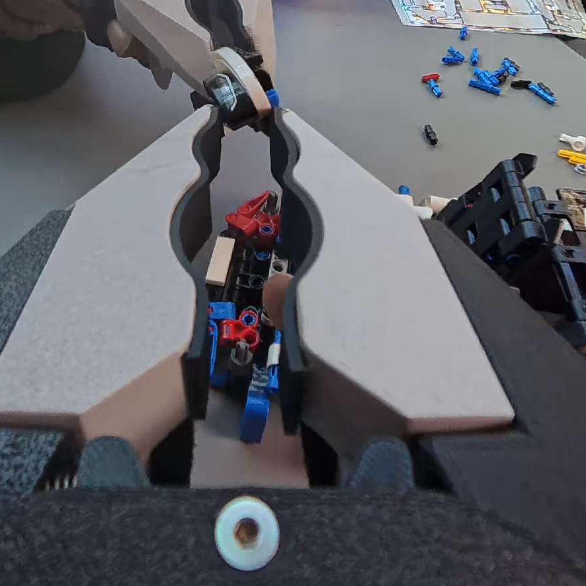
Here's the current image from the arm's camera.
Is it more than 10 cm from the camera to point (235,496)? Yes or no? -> No.
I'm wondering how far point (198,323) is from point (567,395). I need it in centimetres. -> 4.8 cm.
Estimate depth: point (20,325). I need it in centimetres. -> 7.5 cm.
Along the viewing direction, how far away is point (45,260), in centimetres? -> 8.3 cm.
